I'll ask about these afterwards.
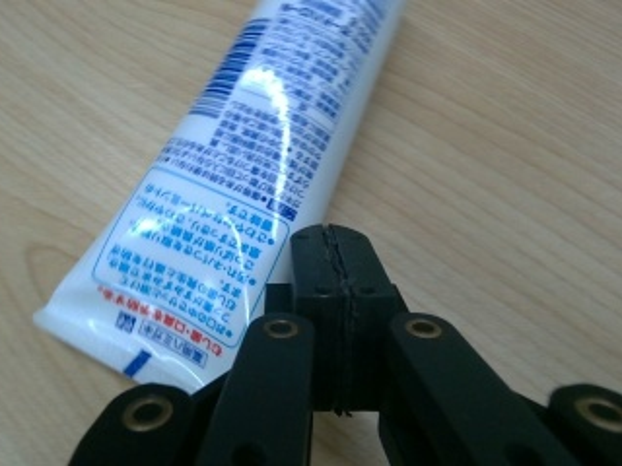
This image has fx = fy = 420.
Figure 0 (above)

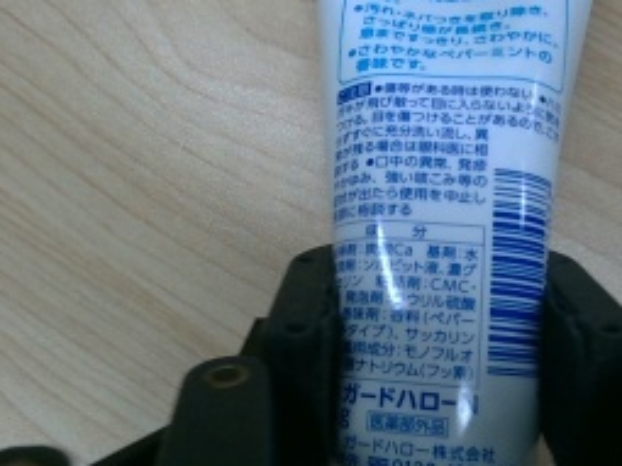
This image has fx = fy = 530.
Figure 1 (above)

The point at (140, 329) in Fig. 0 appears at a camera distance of four inches.
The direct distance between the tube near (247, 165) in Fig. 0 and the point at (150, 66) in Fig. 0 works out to three inches.
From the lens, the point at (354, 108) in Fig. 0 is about five inches away.
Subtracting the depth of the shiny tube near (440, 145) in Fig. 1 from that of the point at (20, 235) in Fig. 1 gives two inches.
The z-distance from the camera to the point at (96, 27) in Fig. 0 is six inches.
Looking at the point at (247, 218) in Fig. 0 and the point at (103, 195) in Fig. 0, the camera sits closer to the point at (247, 218) in Fig. 0.
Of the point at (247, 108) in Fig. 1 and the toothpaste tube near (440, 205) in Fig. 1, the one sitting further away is the point at (247, 108) in Fig. 1.
